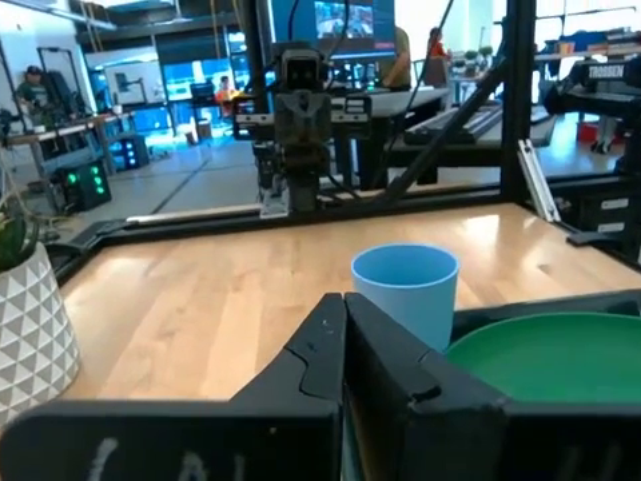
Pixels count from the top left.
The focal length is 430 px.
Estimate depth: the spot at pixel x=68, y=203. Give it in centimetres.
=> 435.8
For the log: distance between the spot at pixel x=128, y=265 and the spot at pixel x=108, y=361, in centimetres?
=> 26.5
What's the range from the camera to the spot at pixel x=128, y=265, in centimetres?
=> 65.4
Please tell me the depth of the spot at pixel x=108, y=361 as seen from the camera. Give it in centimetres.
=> 41.6
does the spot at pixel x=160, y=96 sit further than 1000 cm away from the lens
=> no
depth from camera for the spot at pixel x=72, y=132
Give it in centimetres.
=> 477.1
